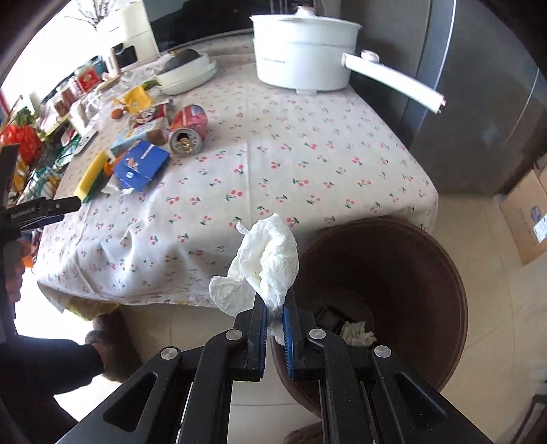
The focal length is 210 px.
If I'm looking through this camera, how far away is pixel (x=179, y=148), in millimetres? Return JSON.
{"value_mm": 253}
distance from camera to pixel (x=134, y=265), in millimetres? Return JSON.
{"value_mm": 222}
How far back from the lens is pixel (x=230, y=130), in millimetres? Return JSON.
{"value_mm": 294}
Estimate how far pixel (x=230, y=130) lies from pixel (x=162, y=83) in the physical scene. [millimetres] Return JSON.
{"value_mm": 329}
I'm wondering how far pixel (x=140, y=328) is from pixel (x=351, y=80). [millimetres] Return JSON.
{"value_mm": 1066}
